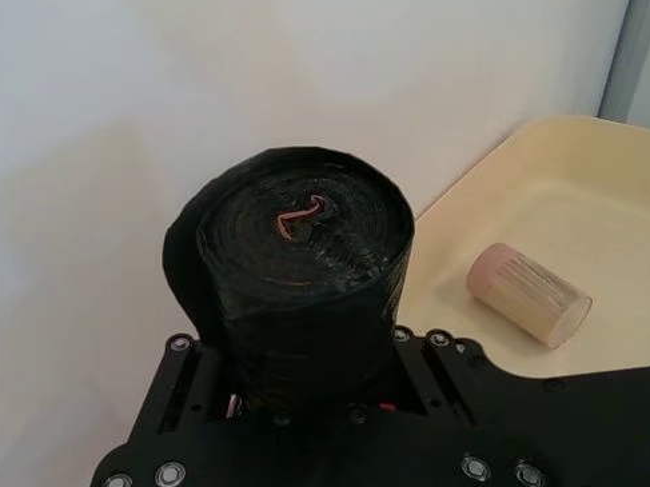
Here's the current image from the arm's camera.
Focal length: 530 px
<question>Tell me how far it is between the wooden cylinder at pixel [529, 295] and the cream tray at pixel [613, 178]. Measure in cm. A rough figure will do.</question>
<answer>about 22 centimetres</answer>
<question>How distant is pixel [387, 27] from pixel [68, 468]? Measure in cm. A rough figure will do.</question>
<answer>about 28 centimetres</answer>
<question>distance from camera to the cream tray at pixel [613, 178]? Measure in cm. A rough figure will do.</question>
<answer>about 54 centimetres</answer>
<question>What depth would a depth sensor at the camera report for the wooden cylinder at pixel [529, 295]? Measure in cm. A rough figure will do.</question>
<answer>about 40 centimetres</answer>
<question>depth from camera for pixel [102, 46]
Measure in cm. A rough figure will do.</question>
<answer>about 18 centimetres</answer>
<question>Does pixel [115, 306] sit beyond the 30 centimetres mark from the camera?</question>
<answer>no</answer>
